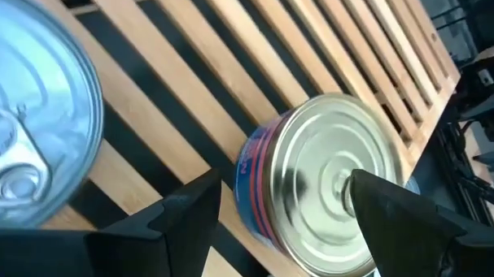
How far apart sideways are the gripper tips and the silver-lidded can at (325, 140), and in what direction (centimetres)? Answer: right 2.2 cm
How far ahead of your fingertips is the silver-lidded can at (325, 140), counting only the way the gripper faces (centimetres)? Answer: 1.6 cm
